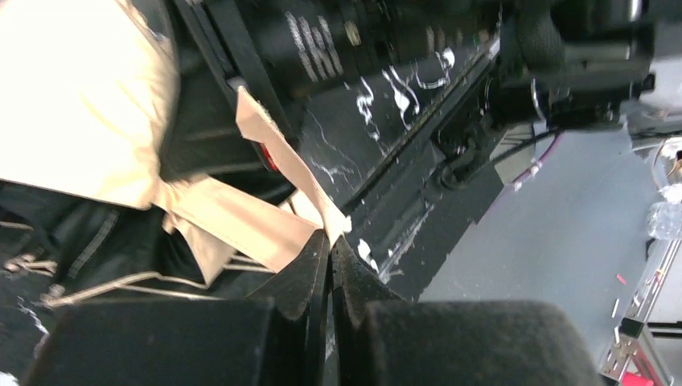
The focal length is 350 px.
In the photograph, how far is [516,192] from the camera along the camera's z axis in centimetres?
41.3

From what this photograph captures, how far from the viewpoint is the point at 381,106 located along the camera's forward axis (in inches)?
12.40

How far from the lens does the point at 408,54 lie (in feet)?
0.522

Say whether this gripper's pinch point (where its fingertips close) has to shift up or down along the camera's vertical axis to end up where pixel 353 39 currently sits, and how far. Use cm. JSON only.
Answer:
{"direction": "up", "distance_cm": 8.6}

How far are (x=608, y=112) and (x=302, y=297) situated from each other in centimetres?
30.9

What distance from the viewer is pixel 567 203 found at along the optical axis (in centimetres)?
46.9

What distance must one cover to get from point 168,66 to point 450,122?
264mm

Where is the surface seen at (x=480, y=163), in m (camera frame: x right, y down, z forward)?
(0.156, -0.035, 0.371)

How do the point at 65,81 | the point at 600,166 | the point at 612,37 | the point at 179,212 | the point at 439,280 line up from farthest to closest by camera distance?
the point at 600,166 → the point at 439,280 → the point at 179,212 → the point at 65,81 → the point at 612,37

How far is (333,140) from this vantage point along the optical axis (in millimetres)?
293

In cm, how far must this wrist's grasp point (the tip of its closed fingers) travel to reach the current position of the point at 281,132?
5.7

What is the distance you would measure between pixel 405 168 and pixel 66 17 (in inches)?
10.42

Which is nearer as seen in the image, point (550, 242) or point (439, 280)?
point (439, 280)

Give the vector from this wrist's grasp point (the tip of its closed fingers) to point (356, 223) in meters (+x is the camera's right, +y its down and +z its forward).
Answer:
(0.022, 0.007, 0.159)

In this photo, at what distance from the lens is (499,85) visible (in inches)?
13.80

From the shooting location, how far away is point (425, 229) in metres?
0.346

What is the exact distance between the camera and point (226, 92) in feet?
0.532

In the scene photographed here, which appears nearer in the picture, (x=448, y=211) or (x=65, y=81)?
(x=65, y=81)

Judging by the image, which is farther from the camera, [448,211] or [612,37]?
[448,211]

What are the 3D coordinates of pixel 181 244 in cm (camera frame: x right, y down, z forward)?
(-10.0, 3.1, 22.5)

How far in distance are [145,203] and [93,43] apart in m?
0.083

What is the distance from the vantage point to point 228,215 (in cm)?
18.7

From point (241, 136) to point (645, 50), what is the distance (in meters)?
0.185

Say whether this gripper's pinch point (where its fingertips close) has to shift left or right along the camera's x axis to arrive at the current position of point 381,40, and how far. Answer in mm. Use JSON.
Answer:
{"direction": "right", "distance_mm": 23}

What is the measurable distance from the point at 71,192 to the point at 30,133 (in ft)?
0.099

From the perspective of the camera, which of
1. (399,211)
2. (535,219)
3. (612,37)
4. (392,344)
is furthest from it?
(535,219)

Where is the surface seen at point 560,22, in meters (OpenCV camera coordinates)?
(0.091, -0.070, 0.139)
